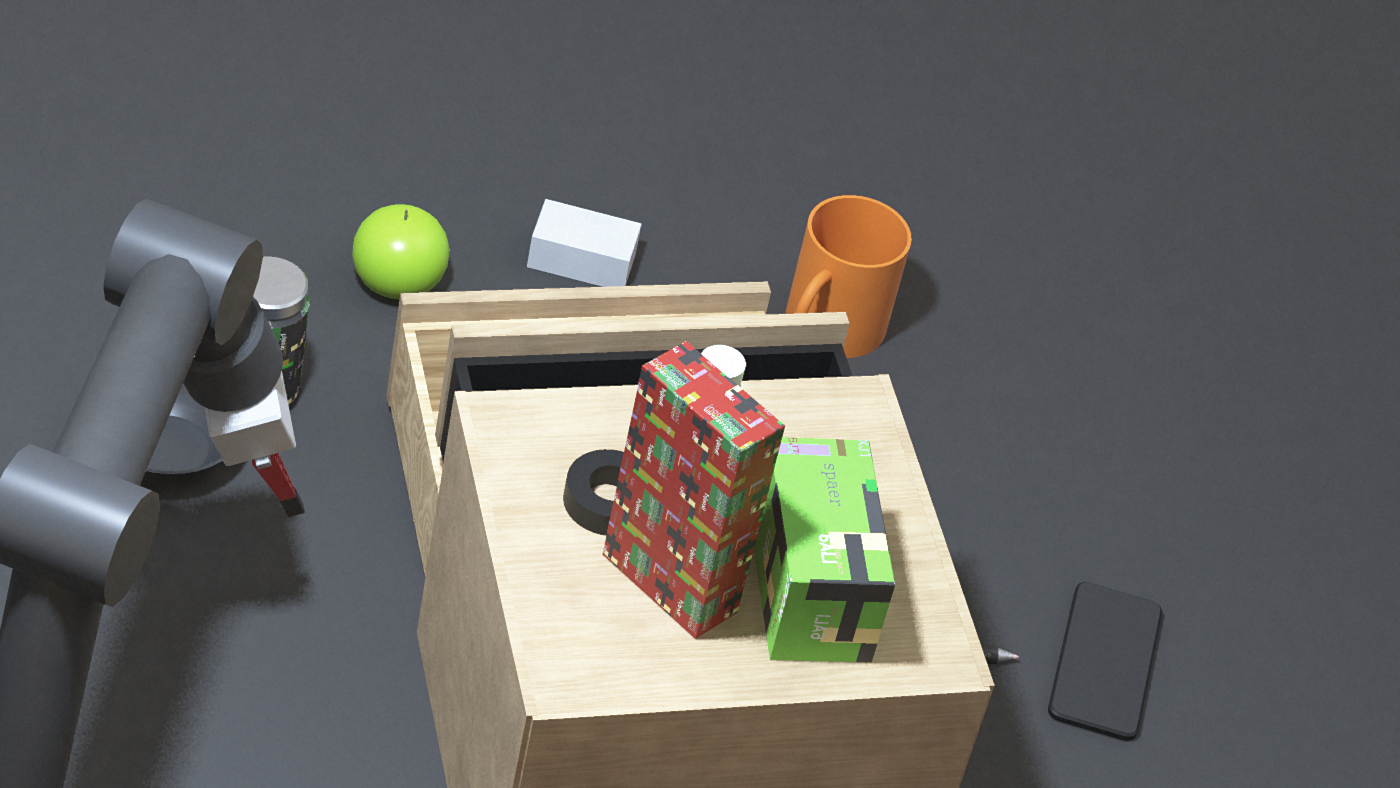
Prompt: What's the camera depth reading for the mug at pixel (852, 267) (centimetres)? Format: JSON
Response: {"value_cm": 275}

Prompt: What's the distance from my viewpoint to the block at pixel (583, 245) (centimetres)? Format: JSON
Response: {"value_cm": 281}

Prompt: Where along the depth axis is the box at pixel (823, 553), counting from the camera (centimetres)? Format: JSON
Response: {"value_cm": 220}

Prompt: How far would I have to move to get from the mug at pixel (852, 267) to the box at pixel (823, 553) in a straight line (centimetres)? Format: JSON
Response: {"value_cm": 59}

Prompt: Give me the range from the camera to the phone at pixel (1105, 661). Report lengths in centimetres. Format: JSON
Response: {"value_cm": 262}

